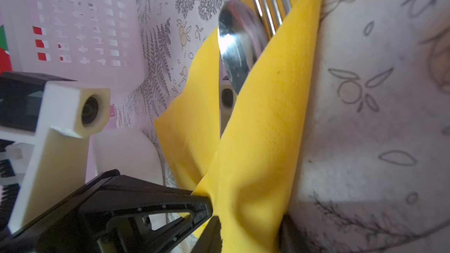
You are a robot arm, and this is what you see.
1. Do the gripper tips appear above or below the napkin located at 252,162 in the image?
below
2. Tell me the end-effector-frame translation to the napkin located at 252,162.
right: 0.1 inches, then up: 1.2 inches, then forward: 0.3 inches
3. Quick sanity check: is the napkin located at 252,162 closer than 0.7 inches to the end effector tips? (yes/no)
no
